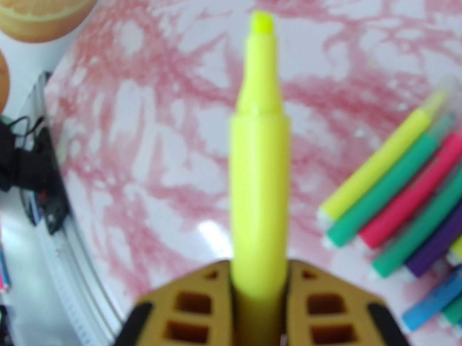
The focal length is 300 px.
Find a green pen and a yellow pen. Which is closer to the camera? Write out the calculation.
Green pen: pixel (433, 215), depth ≈ 15.0 cm
Yellow pen: pixel (259, 158), depth ≈ 6.7 cm
Comparison: 6.7 < 15.0
Closer to the camera: yellow pen
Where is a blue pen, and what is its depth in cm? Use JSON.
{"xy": [441, 296], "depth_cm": 13.0}
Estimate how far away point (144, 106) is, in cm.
30.5
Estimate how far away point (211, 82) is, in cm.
27.3
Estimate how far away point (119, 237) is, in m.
0.27
